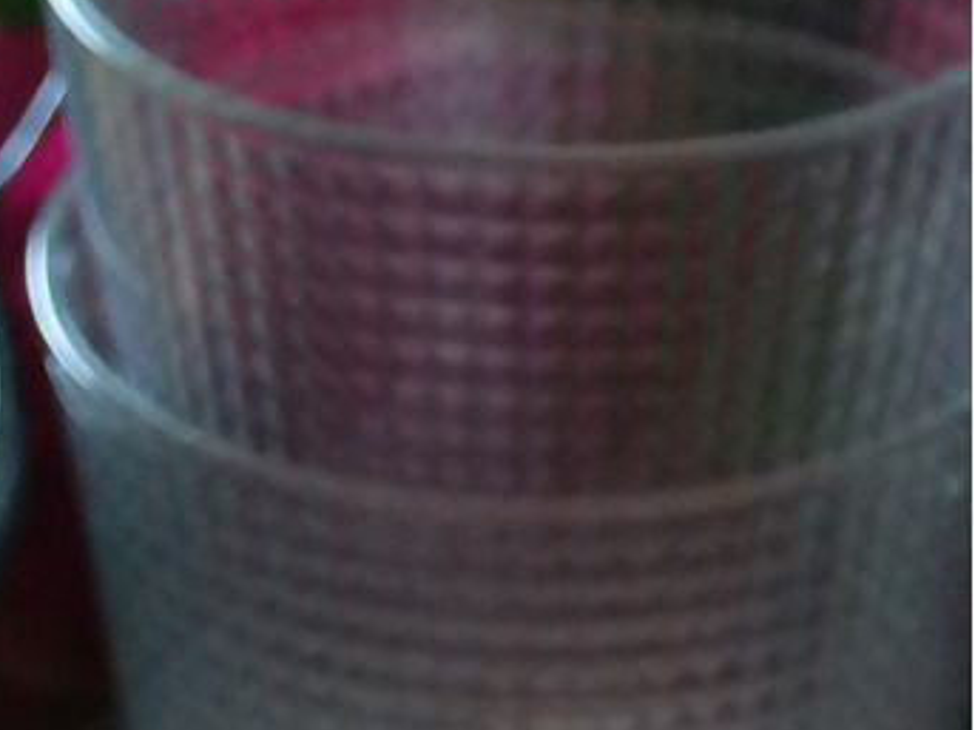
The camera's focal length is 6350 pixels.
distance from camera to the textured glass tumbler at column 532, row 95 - 625 mm
